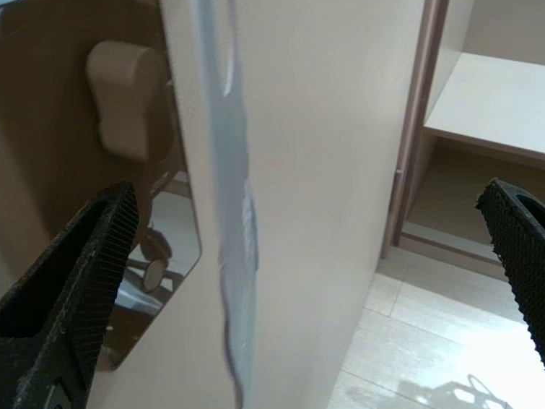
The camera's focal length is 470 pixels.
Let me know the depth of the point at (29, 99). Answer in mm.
~133 millimeters
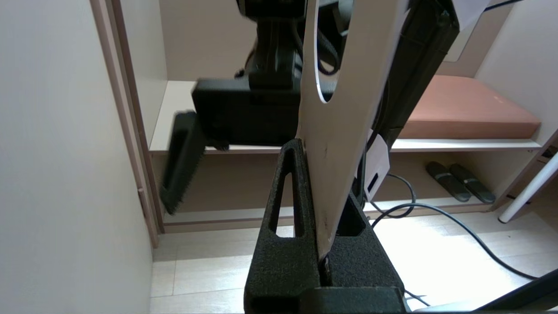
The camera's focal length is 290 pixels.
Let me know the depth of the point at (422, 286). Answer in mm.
~1066 millimeters
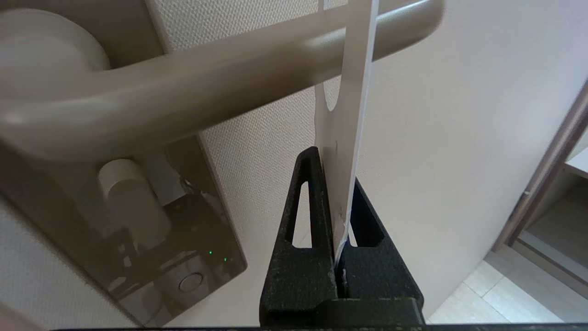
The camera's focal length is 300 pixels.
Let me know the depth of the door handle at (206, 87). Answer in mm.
~93 millimeters
